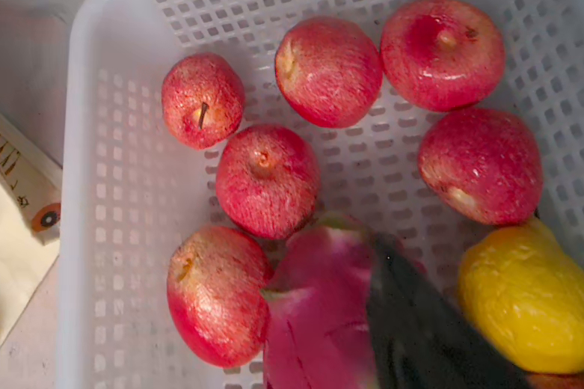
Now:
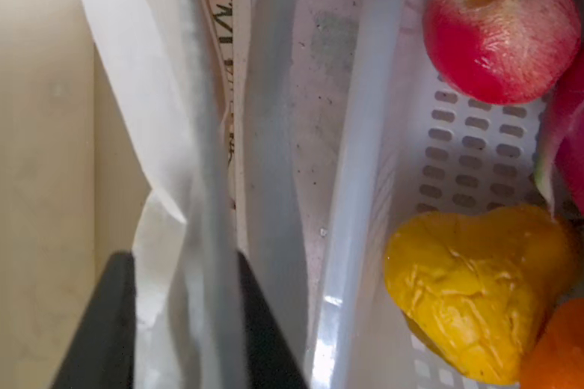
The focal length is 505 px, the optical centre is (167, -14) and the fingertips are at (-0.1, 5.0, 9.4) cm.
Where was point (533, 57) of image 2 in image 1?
[222, 314]
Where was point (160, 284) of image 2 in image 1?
out of view
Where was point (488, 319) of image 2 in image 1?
out of view
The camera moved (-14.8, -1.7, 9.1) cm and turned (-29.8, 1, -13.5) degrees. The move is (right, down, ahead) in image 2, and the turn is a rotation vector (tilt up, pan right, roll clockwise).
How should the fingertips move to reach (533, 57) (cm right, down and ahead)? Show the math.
In image 1: (222, 314)
Lens distortion: small
With the camera's turn undone = (222, 314) rotated by (29.8, -1, 13.5) degrees = (168, 18)
Shift in x = 168 - 533 = -365 px
Pixels from centre = 168 - 167 = 1 px
Depth = (focal length * move right - pixels from centre * move ahead) / shift = (505 * (-14.8) - 1 * 9.1) / (-365) = (-7474 - 9.1) / (-365) = -7483.1 / (-365) = 20.5 cm
Right of the camera: about 14.8 cm
Down from the camera: about 2.6 cm
Offset = (right, down, depth) - fingertips = (14.8, 2.6, 20.5) - (-0.1, 5.0, 9.4) = (14.9, -2.4, 11.1) cm
Between the fingers? no
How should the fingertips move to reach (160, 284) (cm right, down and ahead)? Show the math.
In image 1: out of view, so can't triangulate
Depth by eye: about 8.6 cm
Right of the camera: about -0.1 cm
Down from the camera: about 4.7 cm
Offset = (right, down, depth) - fingertips = (-0.1, 4.7, 8.6) - (-0.1, 5.0, 9.4) = (0.0, -0.3, -0.8) cm
Between the fingers? yes
